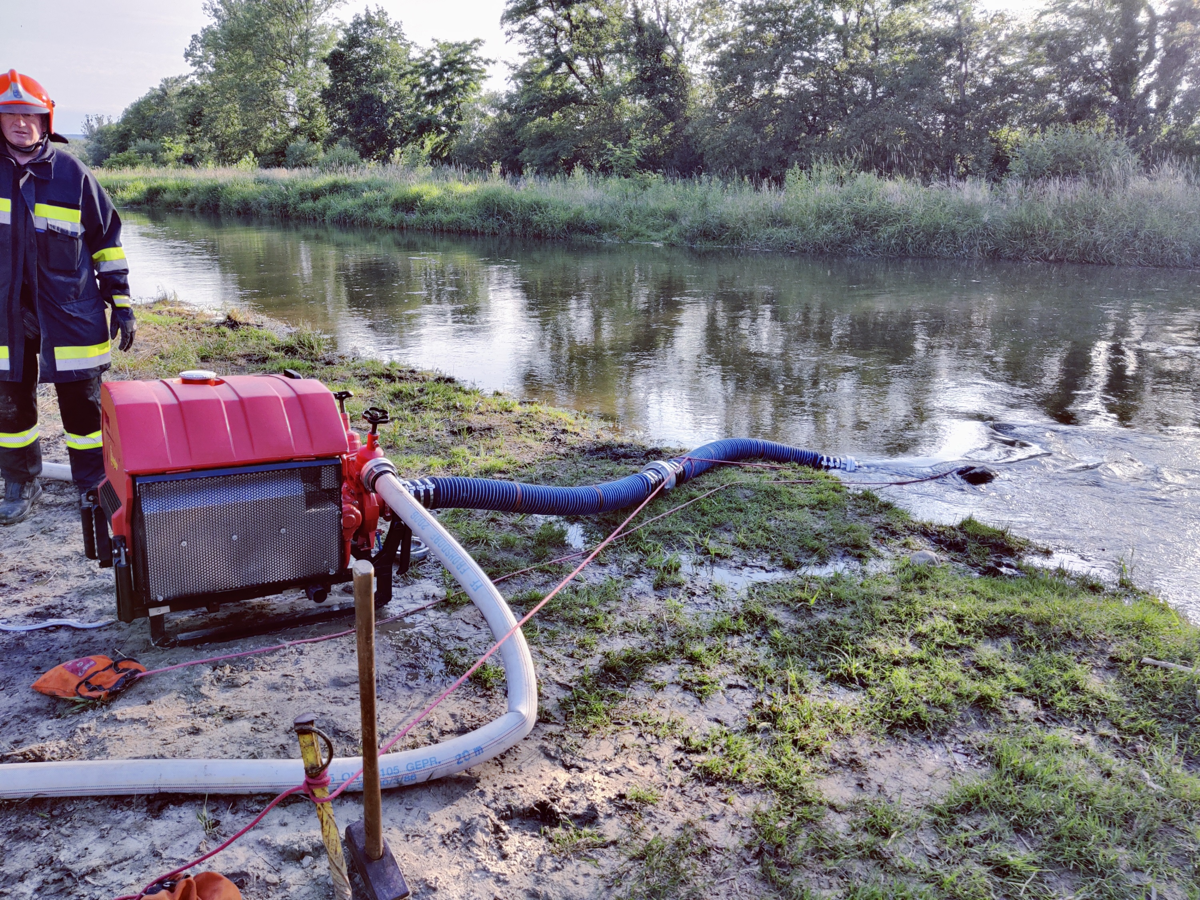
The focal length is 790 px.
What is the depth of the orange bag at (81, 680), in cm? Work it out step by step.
Edge pixels: (32, 687), (145, 669)
Real size ≈ 36.5 cm
Size in the image = √((145 − 32)² + (687 − 669)²) = 114 px
Depth = focal length × real size / size in the image = 790 × 36.5 / 114 = 252.9 cm
